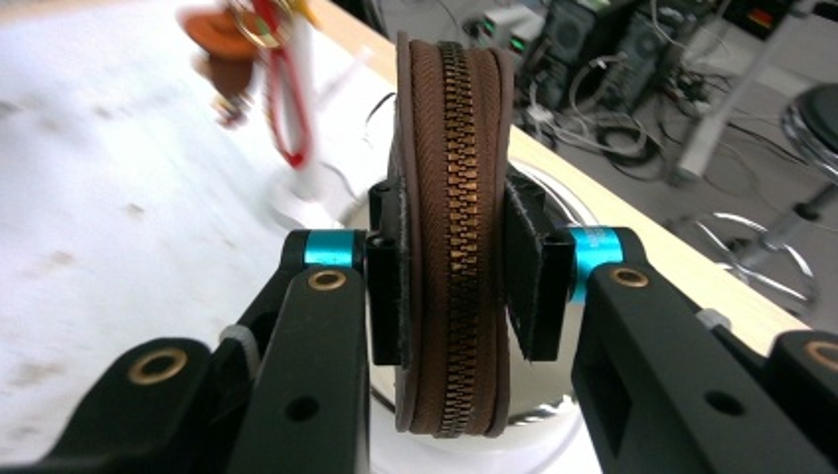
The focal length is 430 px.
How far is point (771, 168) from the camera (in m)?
1.459
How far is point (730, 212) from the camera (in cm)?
130.0
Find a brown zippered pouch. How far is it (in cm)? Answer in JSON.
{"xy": [455, 79], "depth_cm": 11.1}
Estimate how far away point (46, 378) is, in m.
0.223
